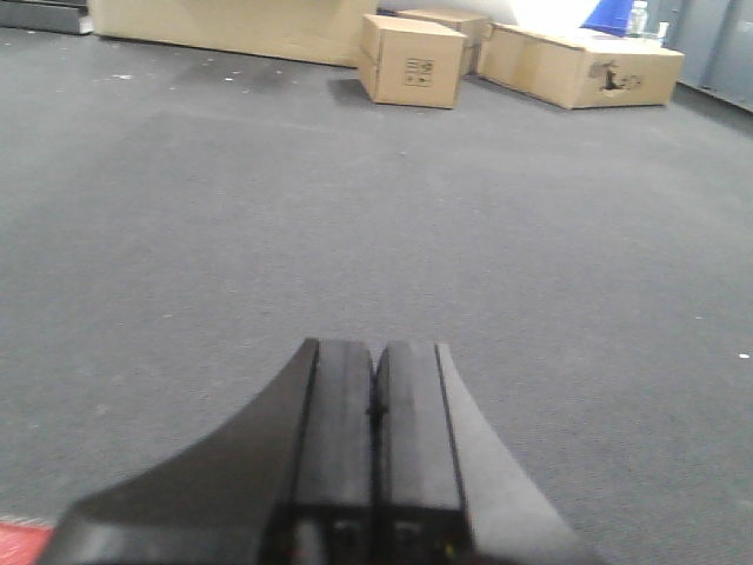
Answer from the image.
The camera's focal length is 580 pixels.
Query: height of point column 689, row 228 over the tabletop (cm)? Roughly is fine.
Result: 0
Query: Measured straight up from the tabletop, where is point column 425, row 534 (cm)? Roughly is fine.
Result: 14
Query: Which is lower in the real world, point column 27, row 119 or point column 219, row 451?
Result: point column 27, row 119
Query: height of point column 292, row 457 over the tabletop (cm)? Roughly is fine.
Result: 14
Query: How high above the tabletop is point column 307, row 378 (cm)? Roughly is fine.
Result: 13
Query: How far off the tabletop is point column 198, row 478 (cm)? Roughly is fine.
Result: 14
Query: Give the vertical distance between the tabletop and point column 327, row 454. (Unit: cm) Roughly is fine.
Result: 14
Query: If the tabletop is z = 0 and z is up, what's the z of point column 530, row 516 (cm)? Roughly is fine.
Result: 14
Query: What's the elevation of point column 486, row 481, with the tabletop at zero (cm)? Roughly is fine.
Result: 14
